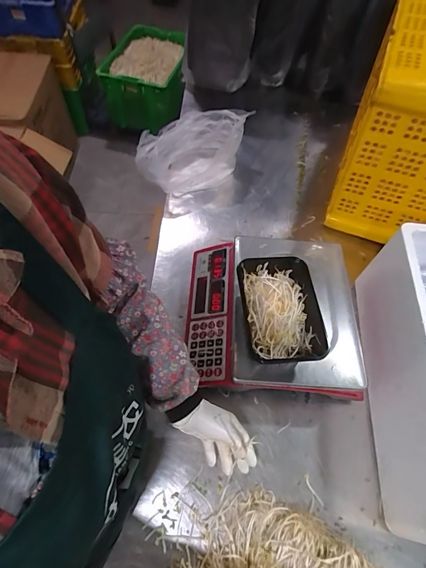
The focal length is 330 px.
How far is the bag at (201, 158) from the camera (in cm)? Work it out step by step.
Edge pixels: (135, 162), (243, 136)
True size ≈ 29.2 cm
Apparent size = √((243 - 135)² + (162 - 136)²) = 111 px
Depth = focal length × true size / apparent size = 330 × 29.2 / 111 = 86.8 cm
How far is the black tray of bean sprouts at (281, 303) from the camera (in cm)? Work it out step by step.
Edge pixels: (281, 257), (281, 362)
True size ≈ 17.5 cm
Apparent size = 362 - 257 = 105 px
Depth = focal length × true size / apparent size = 330 × 17.5 / 105 = 55.0 cm
